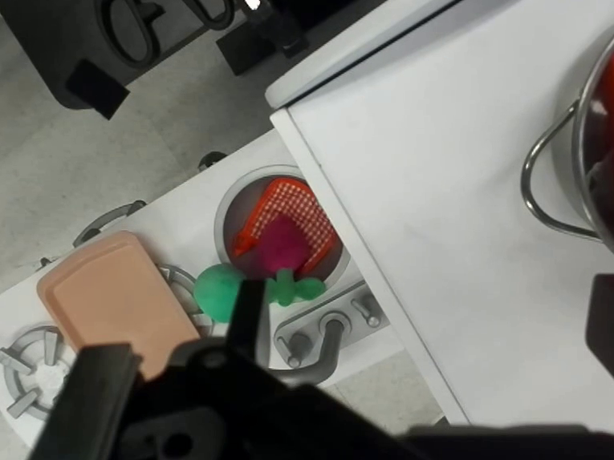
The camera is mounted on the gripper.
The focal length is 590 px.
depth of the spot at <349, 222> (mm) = 292
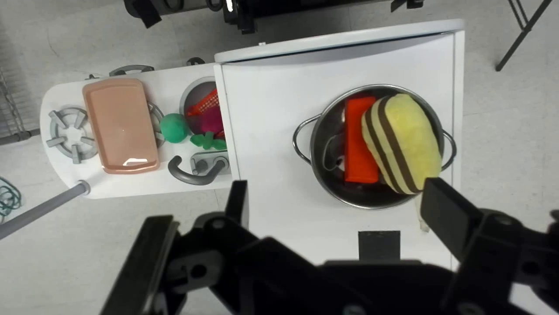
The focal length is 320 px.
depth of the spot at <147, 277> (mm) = 88
